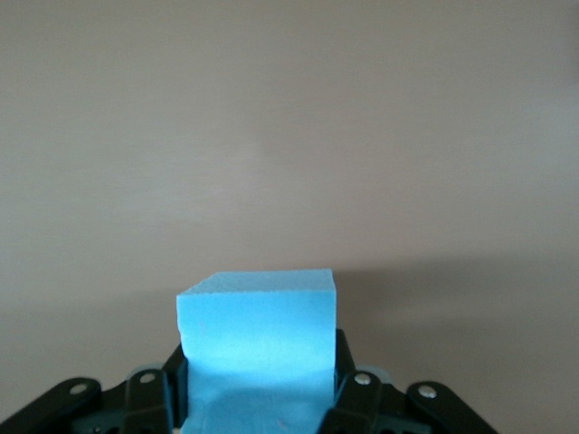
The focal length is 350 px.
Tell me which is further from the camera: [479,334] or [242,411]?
[479,334]

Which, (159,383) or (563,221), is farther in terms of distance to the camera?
(563,221)

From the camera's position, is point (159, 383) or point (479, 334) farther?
point (479, 334)

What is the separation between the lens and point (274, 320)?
124mm

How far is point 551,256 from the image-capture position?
0.273m

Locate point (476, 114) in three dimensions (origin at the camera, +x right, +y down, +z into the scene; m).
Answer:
(0.147, -0.083, 0.276)

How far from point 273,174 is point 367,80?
106 millimetres

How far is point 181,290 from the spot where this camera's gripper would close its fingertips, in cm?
13.7

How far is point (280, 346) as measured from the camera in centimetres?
12.4

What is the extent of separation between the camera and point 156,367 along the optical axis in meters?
0.121

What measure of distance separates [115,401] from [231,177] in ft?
0.627

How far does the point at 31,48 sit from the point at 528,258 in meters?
0.434

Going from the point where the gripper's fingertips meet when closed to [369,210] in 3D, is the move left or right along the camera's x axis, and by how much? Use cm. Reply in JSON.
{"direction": "right", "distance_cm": 7.2}

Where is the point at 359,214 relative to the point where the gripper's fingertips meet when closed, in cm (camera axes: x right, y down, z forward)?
(6.4, -6.3, 11.3)

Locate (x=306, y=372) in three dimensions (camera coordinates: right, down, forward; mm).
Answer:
(5, 55, 124)

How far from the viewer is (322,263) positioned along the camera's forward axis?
27.7 centimetres

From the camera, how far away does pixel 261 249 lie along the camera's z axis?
27.8cm

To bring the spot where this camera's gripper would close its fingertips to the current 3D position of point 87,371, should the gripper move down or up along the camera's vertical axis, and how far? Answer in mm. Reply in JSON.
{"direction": "down", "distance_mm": 63}

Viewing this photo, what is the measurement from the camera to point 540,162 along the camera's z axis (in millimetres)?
274

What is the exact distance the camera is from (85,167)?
0.920 feet

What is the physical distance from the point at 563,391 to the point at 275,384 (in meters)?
0.274

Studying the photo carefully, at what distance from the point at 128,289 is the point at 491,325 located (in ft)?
0.950

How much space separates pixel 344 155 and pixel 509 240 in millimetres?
147

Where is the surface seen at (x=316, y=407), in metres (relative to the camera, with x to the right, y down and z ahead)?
(0.009, 0.068, 0.124)

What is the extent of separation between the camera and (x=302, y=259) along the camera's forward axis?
0.910ft
